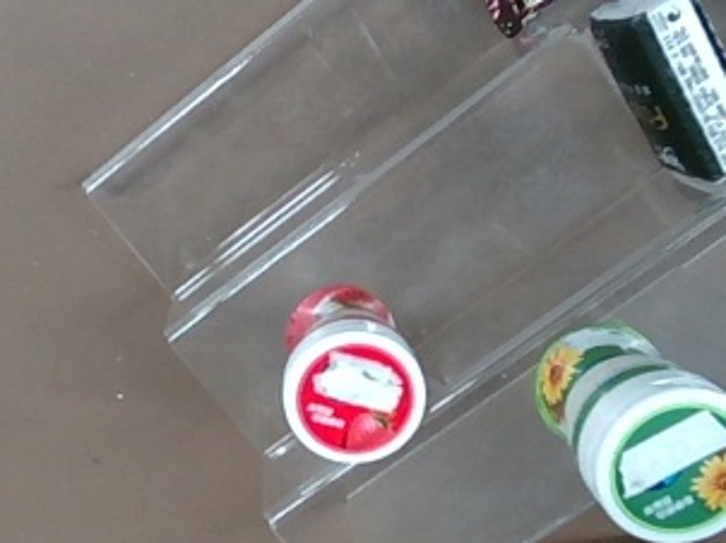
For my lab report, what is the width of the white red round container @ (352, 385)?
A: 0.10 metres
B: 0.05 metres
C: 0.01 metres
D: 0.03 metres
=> B
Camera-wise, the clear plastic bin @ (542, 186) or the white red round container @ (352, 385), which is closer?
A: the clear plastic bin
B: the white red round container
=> B
